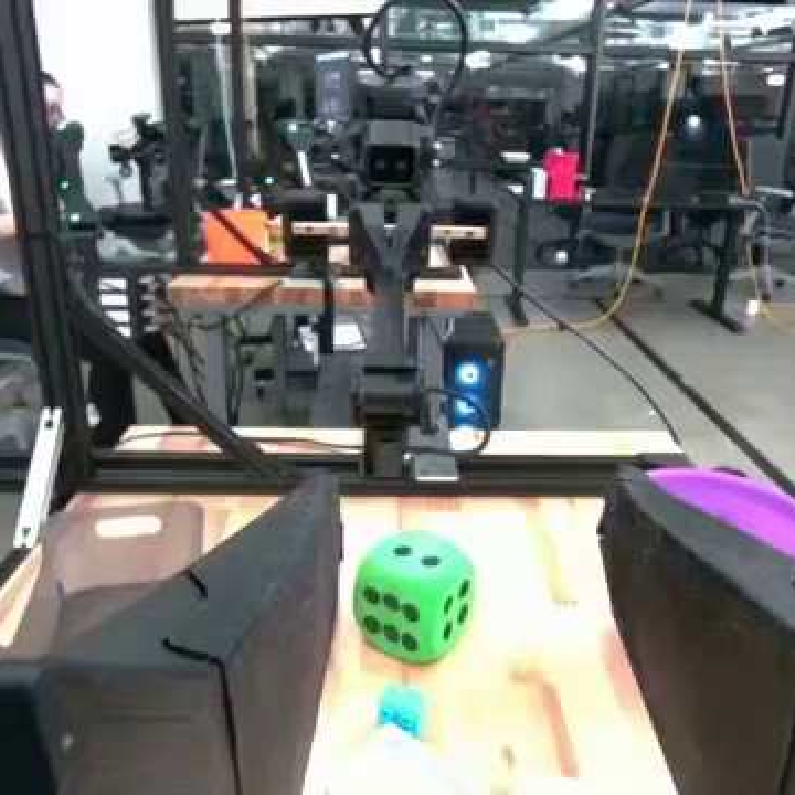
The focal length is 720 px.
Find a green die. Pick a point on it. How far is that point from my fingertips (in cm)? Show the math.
Where the fingertips would meet: pixel (485, 513), depth ≈ 10.9 cm
Green die: pixel (411, 599), depth ≈ 56.3 cm
Forward = object depth - fingertip depth = 56.3 - 10.9 = 45.4 cm
Right of the fingertips ≈ -1.3 cm
Down from the fingertips ≈ 14.5 cm
Straight-line distance = sqrt(forward^2 + right^2 + down^2) = sqrt(45.4^2 + (-1.3)^2 + 14.5^2) = 47.7 cm
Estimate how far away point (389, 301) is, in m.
0.771
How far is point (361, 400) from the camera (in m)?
0.794
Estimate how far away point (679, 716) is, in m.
0.082
